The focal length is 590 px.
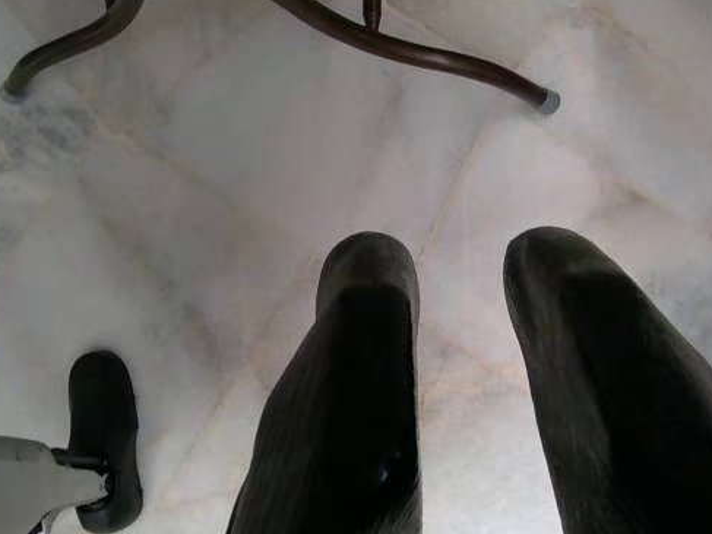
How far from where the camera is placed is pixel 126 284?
69.1cm

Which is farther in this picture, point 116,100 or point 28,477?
point 116,100

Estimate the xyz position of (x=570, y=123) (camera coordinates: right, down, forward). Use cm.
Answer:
(24.6, -16.4, 65.7)

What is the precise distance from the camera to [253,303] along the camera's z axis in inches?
26.71

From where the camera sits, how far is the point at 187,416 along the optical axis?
680 millimetres

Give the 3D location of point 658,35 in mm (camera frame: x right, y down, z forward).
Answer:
(349, -266, 652)

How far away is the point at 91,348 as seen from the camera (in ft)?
2.270

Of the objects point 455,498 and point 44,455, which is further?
point 455,498

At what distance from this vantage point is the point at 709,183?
645mm

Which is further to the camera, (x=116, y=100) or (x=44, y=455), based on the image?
(x=116, y=100)

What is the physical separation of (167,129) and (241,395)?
0.319 meters

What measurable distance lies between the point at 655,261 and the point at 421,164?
28.5cm

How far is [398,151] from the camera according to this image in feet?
2.202

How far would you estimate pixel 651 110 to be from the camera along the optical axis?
0.651 meters

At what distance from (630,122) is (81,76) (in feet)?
2.118

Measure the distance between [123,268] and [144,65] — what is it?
0.790ft

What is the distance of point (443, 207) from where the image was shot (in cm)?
66.7
